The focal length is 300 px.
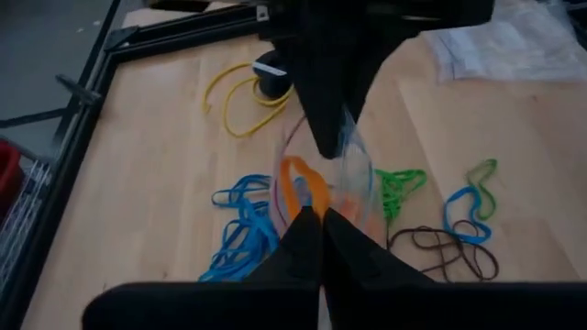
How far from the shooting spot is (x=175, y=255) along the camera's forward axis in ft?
1.09

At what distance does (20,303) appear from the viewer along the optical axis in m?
0.33

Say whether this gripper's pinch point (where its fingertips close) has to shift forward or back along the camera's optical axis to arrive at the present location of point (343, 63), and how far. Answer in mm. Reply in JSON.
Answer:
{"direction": "forward", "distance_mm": 39}

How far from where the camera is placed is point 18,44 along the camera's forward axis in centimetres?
224.1

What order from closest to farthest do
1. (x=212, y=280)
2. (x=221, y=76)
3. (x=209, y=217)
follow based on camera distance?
(x=212, y=280)
(x=209, y=217)
(x=221, y=76)

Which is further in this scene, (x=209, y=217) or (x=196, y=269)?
(x=209, y=217)

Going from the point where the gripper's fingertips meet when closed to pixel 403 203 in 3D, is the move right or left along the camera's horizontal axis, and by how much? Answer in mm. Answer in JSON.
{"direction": "right", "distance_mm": 106}

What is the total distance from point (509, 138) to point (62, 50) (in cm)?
270.5

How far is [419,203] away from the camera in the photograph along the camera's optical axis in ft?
1.04

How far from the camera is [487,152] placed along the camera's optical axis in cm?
33.5

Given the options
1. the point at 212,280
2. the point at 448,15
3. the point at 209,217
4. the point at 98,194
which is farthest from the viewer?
the point at 98,194

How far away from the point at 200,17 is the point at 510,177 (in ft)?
1.83

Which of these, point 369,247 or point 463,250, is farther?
point 463,250

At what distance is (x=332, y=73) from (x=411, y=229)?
0.21 m

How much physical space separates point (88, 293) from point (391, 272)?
1.260 feet

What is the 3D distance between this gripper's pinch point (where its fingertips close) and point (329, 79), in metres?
0.07

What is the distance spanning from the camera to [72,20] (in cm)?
231.5

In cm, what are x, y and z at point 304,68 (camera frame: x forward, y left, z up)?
(15.8, -0.5, 5.3)

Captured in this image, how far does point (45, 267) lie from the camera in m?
0.35

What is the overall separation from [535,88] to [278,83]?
33.0 centimetres

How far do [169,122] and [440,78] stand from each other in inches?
15.61

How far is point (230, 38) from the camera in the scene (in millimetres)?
538

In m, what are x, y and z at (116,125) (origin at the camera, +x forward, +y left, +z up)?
(0.468, 0.284, 0.068)

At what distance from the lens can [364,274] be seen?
61mm

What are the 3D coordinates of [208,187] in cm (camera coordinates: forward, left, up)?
(37.6, 11.0, -2.5)

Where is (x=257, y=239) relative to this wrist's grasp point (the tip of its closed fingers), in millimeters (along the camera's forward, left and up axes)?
(196, 49, -55)

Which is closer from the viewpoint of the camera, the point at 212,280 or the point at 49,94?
the point at 212,280
